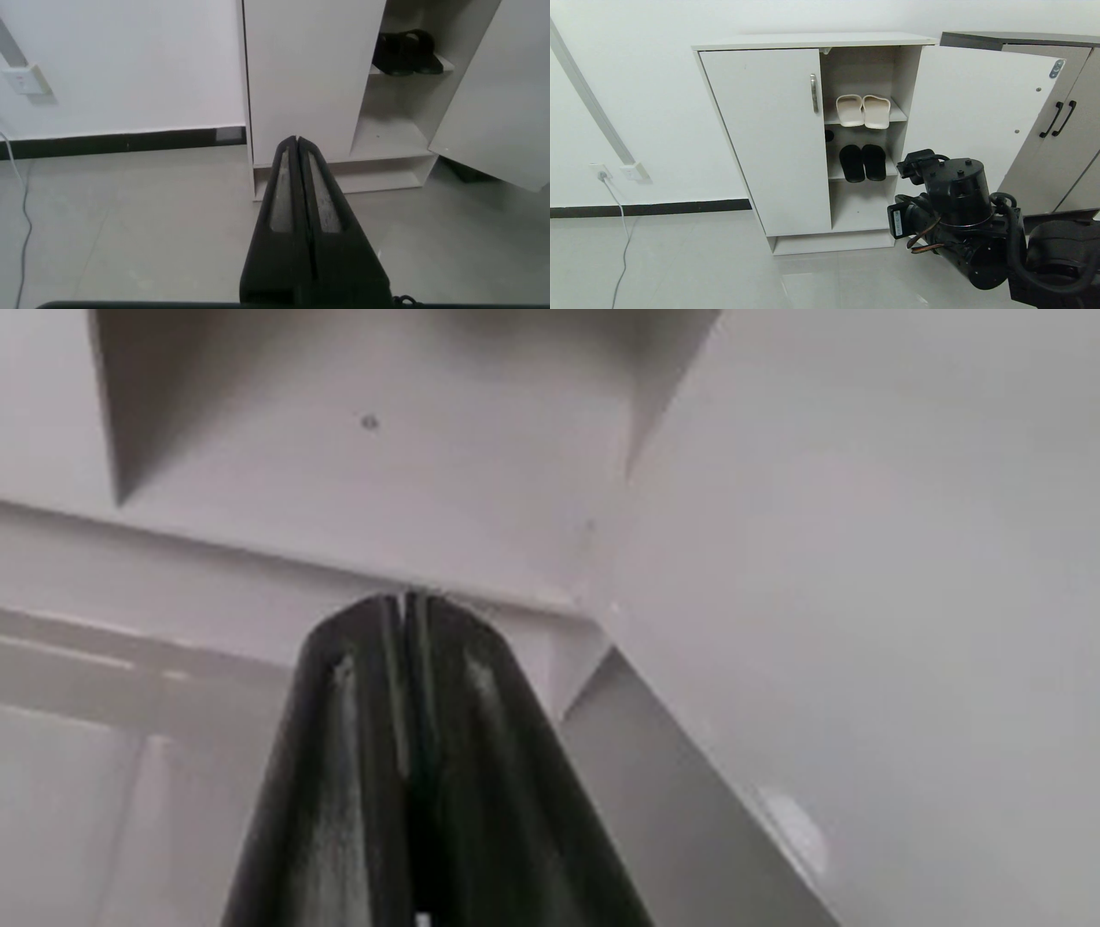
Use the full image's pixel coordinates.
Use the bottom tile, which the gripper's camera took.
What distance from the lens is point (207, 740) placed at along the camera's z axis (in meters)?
0.684

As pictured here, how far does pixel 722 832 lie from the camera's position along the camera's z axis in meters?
0.749

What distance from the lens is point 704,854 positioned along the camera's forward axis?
2.427ft

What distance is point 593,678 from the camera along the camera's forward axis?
76.5 cm

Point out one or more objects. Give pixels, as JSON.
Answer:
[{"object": "cabinet", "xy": [358, 417]}, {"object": "open door", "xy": [1097, 524]}]

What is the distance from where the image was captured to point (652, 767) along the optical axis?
75.2 cm

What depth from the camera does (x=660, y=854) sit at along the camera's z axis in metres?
0.732

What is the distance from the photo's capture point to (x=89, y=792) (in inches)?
26.16
